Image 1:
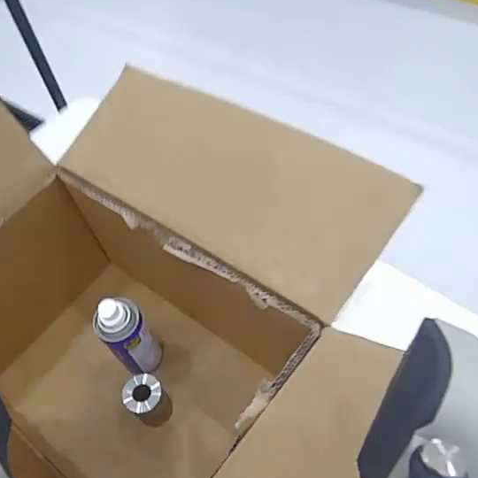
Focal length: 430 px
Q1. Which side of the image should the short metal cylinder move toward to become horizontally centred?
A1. Right.

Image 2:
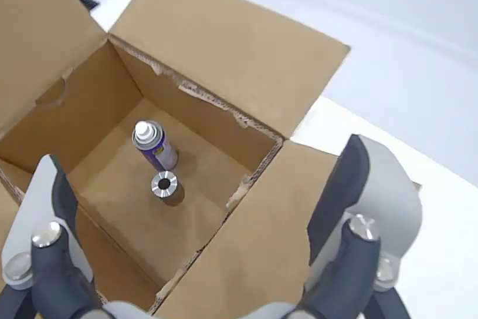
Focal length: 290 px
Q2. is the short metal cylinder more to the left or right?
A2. Left.

